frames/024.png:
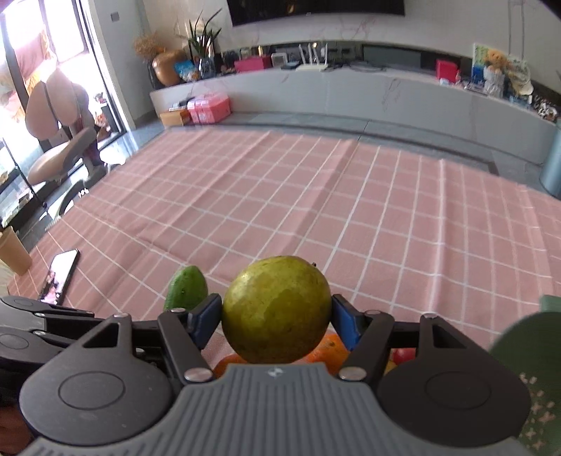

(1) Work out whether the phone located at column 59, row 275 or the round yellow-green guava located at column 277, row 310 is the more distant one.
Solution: The phone
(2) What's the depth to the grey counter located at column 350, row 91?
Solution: Around 136.1 centimetres
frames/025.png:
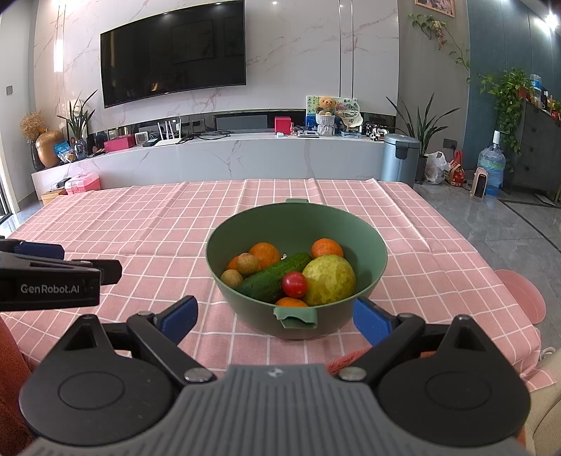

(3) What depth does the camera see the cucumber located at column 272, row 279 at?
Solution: Around 26.7 centimetres
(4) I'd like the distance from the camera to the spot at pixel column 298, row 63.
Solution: Around 162.0 centimetres
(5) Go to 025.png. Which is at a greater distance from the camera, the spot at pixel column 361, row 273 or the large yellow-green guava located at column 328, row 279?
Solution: The spot at pixel column 361, row 273
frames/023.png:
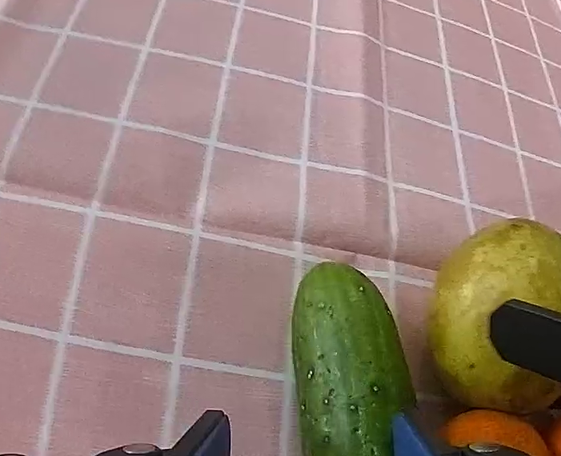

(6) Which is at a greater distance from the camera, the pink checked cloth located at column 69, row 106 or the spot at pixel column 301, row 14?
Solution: The spot at pixel column 301, row 14
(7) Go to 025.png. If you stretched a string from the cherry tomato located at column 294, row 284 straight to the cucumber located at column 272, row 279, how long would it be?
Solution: Around 2.5 centimetres
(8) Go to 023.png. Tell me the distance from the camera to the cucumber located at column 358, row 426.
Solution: Around 16.5 centimetres
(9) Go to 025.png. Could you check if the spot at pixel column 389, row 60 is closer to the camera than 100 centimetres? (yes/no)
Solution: No
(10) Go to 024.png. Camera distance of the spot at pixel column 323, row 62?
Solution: Around 145.8 centimetres
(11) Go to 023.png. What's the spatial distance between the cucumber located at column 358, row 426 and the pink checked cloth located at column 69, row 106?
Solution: Around 16.8 centimetres
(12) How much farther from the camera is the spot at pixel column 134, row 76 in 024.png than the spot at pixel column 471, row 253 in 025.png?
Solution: 166.9 centimetres
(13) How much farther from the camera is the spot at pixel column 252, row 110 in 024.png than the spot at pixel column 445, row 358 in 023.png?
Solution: 161.5 centimetres
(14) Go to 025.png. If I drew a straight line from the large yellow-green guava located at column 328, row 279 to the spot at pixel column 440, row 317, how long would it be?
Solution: Around 16.2 centimetres
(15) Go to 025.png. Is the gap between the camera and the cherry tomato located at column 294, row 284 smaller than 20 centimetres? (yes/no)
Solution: No
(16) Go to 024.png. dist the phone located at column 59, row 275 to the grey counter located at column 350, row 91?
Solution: Around 161.2 centimetres
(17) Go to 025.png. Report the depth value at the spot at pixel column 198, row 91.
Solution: Around 171.7 centimetres
